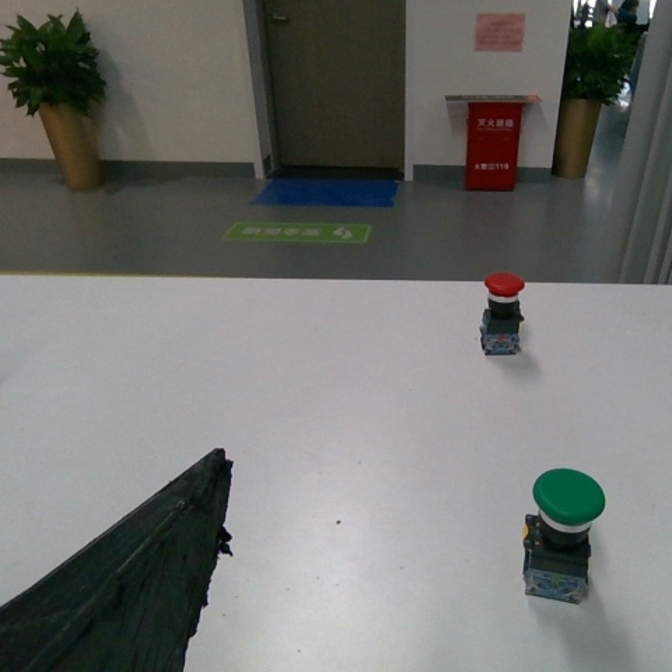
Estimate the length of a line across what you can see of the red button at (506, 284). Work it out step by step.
Actual size ≈ 3.5 cm
Endpoints: (486, 284), (524, 284)
Size in pixels = 524 - 486 = 38 px
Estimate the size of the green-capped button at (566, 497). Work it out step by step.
Actual size ≈ 3.5 cm
Endpoints: (534, 497), (604, 497)
Size in pixels = 604 - 534 = 70 px
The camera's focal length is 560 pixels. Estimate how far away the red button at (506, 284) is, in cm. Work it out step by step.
Distance = focal length * actual size / size in pixels = 560 * 3.5 / 38 = 51.6 cm
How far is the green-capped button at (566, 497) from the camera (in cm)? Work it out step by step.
Distance = focal length * actual size / size in pixels = 560 * 3.5 / 70 = 28.0 cm
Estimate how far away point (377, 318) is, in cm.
61.6
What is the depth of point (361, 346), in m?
0.57
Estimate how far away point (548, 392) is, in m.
0.50
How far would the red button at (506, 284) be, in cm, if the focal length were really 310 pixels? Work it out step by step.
Distance = focal length * actual size / size in pixels = 310 * 3.5 / 38 = 28.6 cm
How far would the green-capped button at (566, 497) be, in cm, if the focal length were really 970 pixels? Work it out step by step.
Distance = focal length * actual size / size in pixels = 970 * 3.5 / 70 = 48.5 cm
